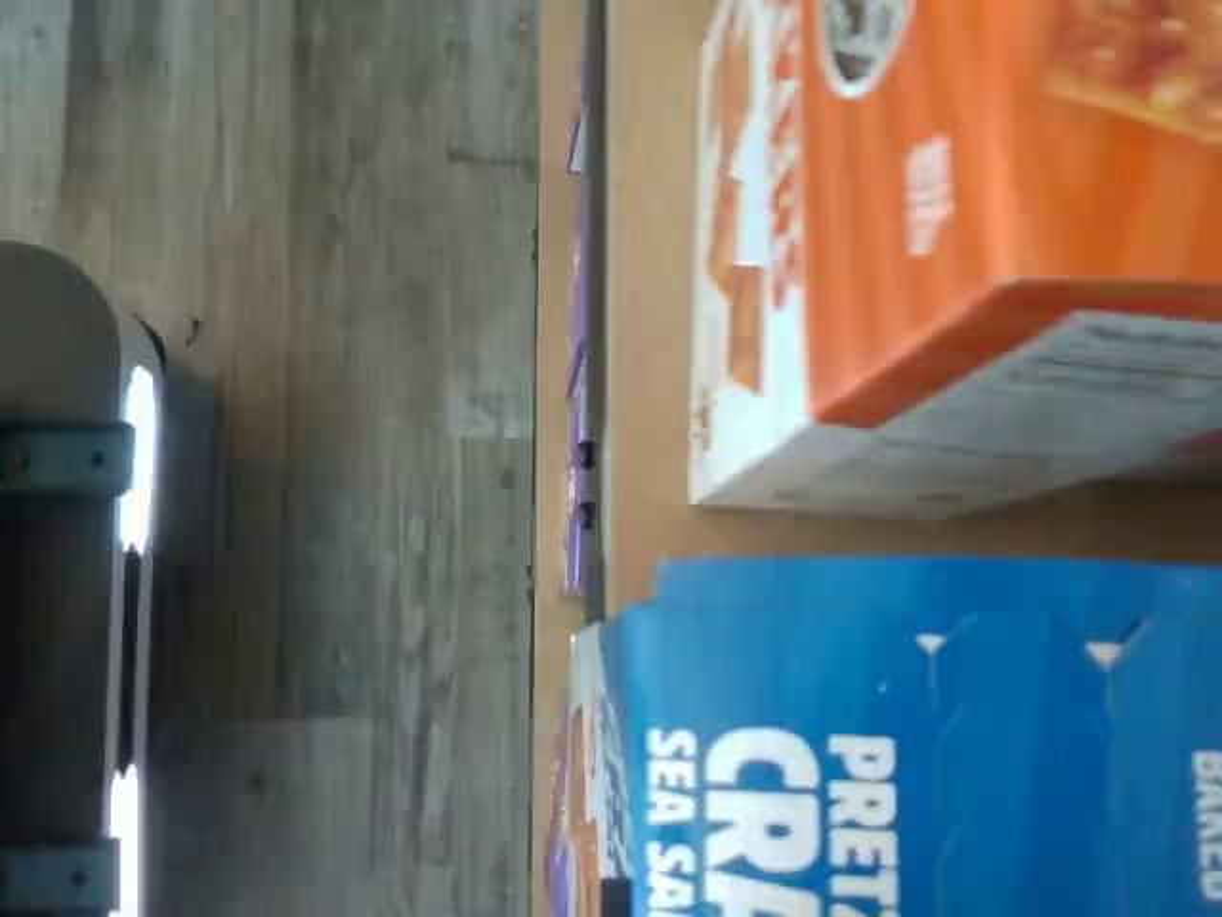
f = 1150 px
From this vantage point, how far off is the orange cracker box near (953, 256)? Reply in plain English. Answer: The range from the camera to the orange cracker box near (953, 256) is 0.135 metres.
